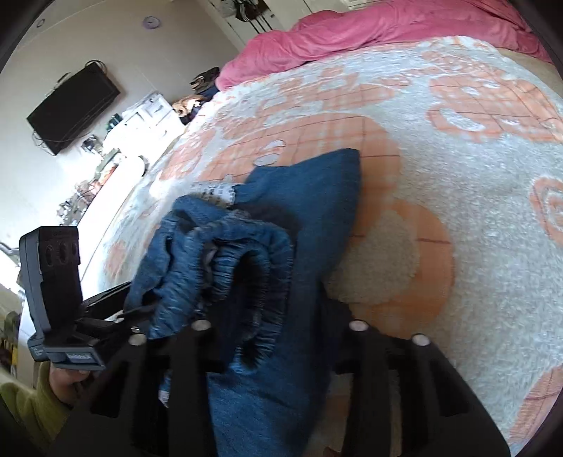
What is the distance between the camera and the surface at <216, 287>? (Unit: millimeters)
Approximately 104mm.
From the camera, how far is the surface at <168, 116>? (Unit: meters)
It's about 1.369m away.
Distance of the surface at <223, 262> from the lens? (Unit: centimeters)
Depth: 10.4cm.
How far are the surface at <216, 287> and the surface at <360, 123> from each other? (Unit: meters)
Roughly 0.214m.
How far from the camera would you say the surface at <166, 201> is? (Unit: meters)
0.352m from the camera.
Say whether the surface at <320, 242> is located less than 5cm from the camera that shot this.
No.
